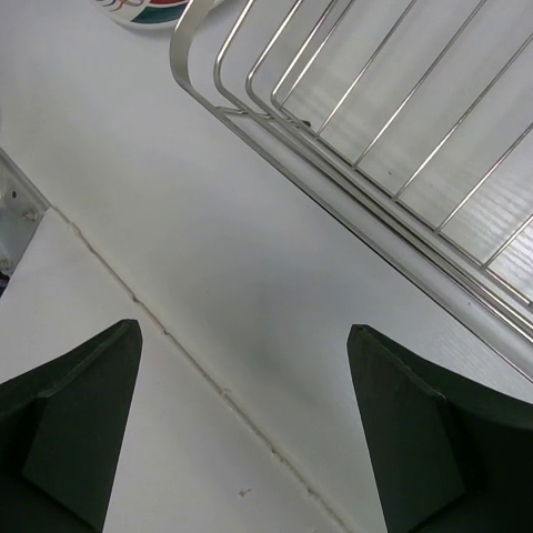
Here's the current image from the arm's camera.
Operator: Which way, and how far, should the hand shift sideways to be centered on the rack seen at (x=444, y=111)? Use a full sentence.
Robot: Compared with the fingertips, the rack seen at (x=444, y=111) sits off to the side by 11.8 cm right.
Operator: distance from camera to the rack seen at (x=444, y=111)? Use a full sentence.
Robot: Seen from the camera, the rack seen at (x=444, y=111) lies at a depth of 25.2 cm.
